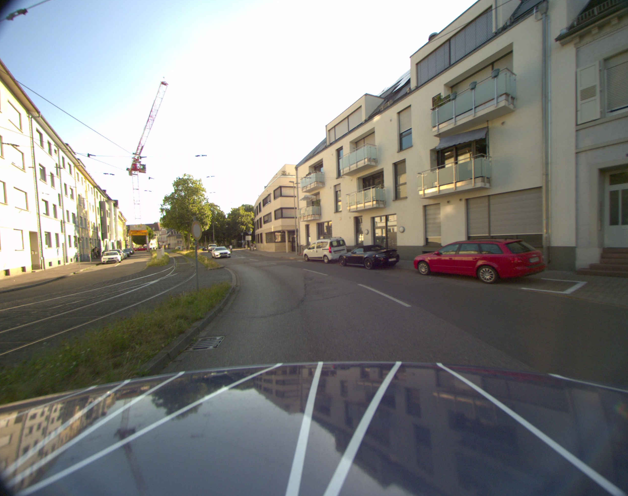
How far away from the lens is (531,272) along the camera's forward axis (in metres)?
6.79

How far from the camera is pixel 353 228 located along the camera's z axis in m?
18.9

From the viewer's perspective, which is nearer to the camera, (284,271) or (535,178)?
(535,178)

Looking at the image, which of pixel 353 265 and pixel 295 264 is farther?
pixel 295 264

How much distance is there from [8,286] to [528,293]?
2358 cm

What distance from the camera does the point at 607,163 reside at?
7.35 meters

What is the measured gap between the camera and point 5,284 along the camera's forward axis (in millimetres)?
13483

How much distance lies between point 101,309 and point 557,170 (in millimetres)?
16391

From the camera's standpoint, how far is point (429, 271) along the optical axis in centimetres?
953

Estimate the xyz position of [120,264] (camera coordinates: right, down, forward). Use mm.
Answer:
(-21668, 1820, 26648)

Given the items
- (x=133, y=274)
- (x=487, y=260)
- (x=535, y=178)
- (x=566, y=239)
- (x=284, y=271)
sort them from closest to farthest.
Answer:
(x=487, y=260) → (x=566, y=239) → (x=535, y=178) → (x=284, y=271) → (x=133, y=274)

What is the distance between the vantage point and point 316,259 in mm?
18237

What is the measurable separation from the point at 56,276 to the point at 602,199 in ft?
98.0

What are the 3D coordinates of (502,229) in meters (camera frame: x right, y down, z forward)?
(8.48, -0.81, 10.10)

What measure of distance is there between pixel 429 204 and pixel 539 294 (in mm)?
7272

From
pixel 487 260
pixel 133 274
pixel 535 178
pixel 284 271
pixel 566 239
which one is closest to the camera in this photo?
pixel 487 260

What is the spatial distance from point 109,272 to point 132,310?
1567 cm

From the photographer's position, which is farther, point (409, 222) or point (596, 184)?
point (409, 222)

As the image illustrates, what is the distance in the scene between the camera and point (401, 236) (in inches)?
577

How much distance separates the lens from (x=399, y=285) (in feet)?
29.2

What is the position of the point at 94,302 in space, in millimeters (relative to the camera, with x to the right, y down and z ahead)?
(-7610, 1893, 8284)

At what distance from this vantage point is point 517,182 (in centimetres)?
936

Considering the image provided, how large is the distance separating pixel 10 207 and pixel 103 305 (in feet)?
53.2
